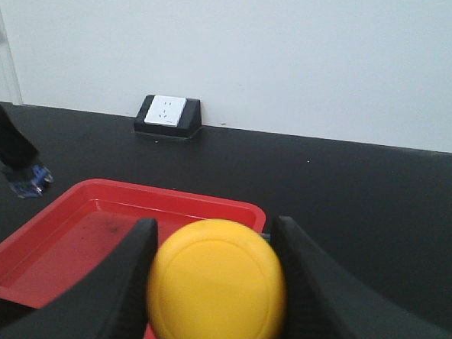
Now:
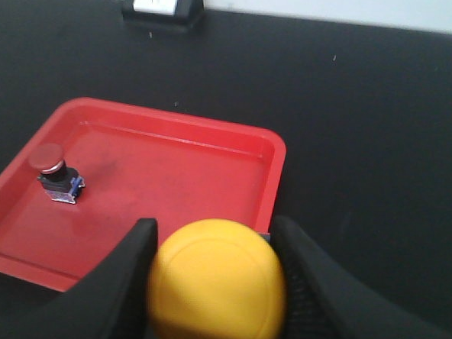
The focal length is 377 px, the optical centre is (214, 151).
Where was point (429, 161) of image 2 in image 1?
[389, 235]
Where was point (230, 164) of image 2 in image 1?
hidden
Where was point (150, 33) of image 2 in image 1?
[156, 141]
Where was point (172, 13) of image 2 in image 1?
[175, 126]
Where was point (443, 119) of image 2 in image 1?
[400, 205]
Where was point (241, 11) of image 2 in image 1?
[232, 128]
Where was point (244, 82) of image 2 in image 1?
[233, 175]
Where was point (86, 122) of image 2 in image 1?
[96, 198]
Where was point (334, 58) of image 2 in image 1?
[308, 160]
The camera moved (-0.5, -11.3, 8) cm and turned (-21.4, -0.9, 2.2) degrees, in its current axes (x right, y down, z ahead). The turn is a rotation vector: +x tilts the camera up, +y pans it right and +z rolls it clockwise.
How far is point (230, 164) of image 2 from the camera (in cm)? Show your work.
In image 1: hidden, so can't triangulate
Depth ≈ 49.8 cm
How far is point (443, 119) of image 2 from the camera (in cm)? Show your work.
In image 1: (400, 205)
Lens distortion: small
Corrected for the turn = (400, 205) rotated by (21.4, 0.9, -2.2) degrees = (411, 54)
Shift in y = 54 − 119 = -65 px
Pixels from centre = 54 − 151 = -97 px
Depth = (focal length × move down − pixels from centre × move ahead) / shift = (377 × (-11.3) − (-97) × 8) / (-65) = (-4260.1 − (-776)) / (-65) = -3484.1 / (-65) = 53.6 cm
